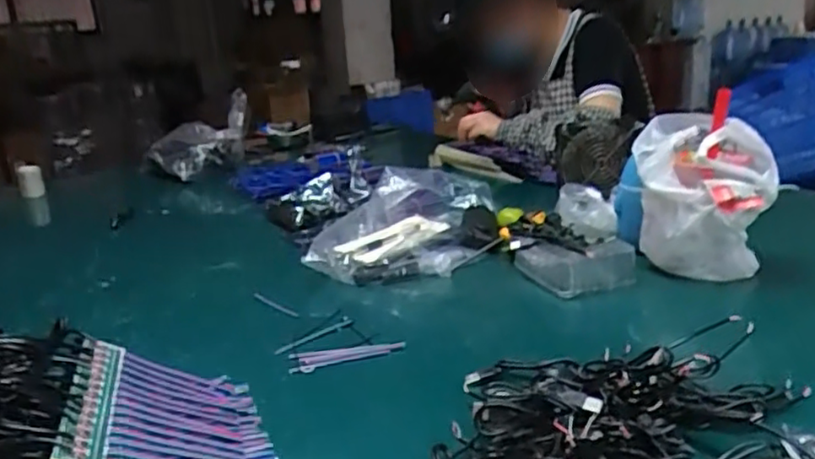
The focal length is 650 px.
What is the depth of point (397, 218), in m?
0.934
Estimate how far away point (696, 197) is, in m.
0.714
